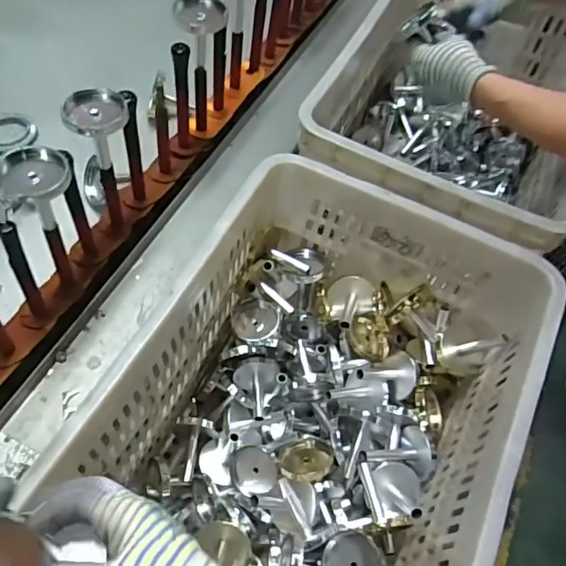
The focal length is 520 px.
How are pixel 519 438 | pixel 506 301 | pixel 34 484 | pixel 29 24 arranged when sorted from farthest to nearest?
pixel 29 24
pixel 506 301
pixel 519 438
pixel 34 484

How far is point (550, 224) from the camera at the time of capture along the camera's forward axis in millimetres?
590

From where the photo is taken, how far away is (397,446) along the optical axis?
0.620 m

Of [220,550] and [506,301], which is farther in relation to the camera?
[506,301]

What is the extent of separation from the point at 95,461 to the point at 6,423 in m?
0.126

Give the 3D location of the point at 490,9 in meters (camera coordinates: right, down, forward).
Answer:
(0.282, -0.373, 0.773)

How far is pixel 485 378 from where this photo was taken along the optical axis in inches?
23.07

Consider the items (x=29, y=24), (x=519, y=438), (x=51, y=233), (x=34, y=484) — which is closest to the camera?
(x=34, y=484)

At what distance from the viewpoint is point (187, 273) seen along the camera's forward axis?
51.0 centimetres

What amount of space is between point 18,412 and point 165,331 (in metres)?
0.191

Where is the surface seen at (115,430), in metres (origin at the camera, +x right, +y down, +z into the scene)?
(-0.159, 0.140, 0.467)

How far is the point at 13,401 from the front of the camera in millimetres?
515

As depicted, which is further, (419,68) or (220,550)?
(419,68)

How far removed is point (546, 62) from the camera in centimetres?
94.1

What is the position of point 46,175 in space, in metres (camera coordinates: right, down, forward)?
(-0.216, -0.097, 0.464)

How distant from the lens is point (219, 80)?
74.1 centimetres

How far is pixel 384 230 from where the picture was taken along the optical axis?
705 mm

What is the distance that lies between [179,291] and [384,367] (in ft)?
1.026

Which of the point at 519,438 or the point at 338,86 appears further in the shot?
the point at 338,86

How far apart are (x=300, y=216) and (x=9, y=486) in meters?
0.460

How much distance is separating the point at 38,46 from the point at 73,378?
65.2 cm

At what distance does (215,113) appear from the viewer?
2.511 ft

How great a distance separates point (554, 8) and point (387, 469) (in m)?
0.764
